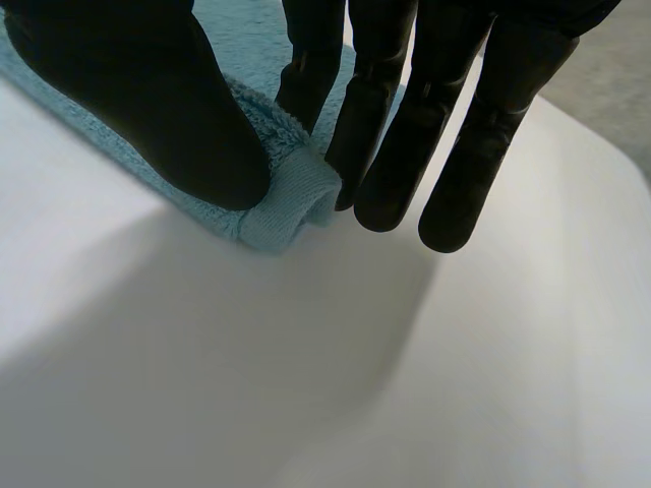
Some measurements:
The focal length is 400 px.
distance camera the spot at (643,112)
I need it in cm. Just the number.
51.2
Estimate how far from the lens the spot at (631,105) is. I need it in cm. Just the number.
51.4
Tell me the distance between the camera and the spot at (587,126). I need it in cm. Just the number.
54.4
Tell me how far it is between the spot at (631,105) and the spot at (624,36). I need it in cm. Just the number.
8.6
So how far away from us is the spot at (624,36) in this picture in cm? Just the number.
48.3
Camera-to-spot at (639,94) range in cm? Just the number.
50.5
Report the depth value at the spot at (610,109). I need it in cm. Just the number.
52.5
